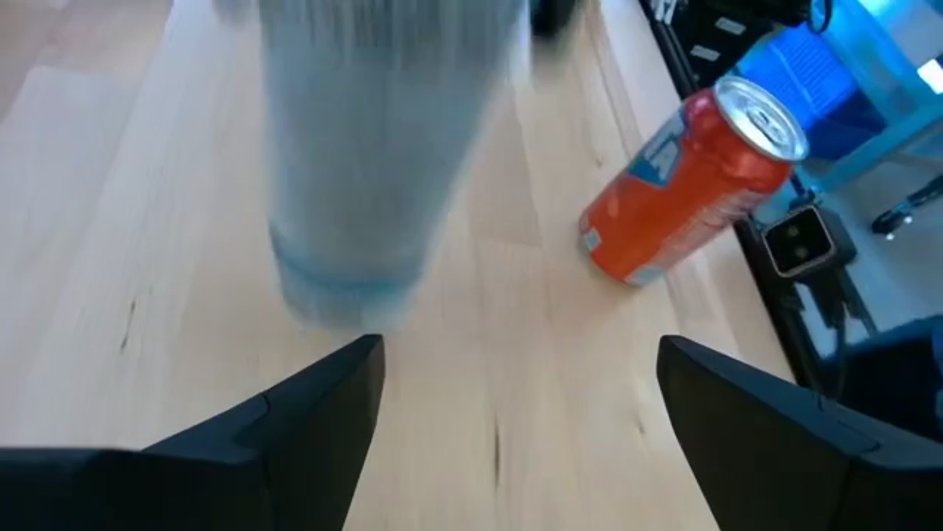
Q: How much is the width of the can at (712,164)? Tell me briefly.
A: Around 61 millimeters, I'd say.
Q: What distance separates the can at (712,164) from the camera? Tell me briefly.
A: It's about 228 millimeters away.
